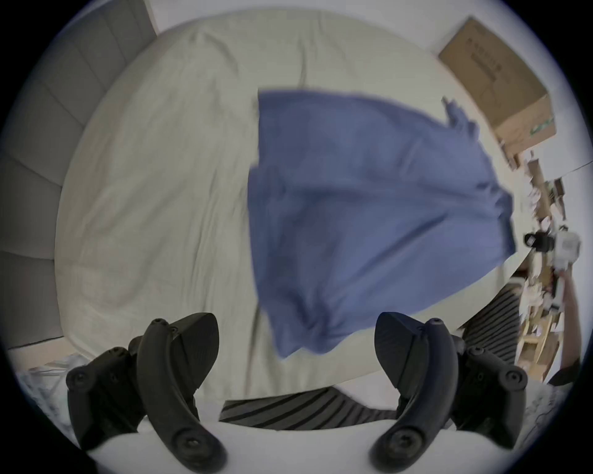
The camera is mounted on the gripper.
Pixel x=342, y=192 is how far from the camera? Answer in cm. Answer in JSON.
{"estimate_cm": 20.2}
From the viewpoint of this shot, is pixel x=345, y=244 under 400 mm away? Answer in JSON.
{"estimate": true}
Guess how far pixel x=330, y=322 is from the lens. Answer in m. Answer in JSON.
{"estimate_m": 0.182}
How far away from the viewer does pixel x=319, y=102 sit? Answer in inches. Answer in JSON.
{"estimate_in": 8.3}
